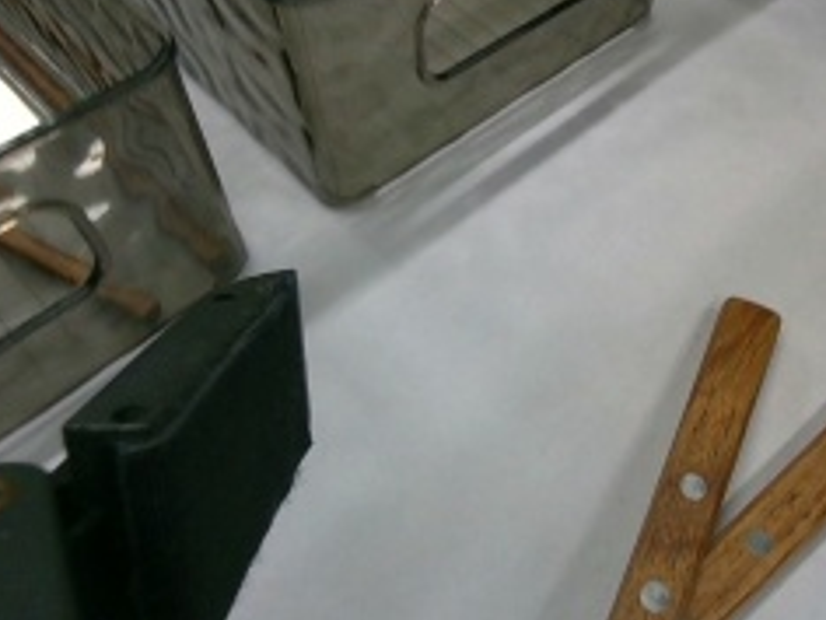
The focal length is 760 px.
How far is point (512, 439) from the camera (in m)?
0.192
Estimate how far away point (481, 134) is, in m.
0.252
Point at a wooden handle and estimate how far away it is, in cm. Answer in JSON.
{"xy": [677, 527], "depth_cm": 16.3}
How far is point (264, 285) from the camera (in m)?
0.092
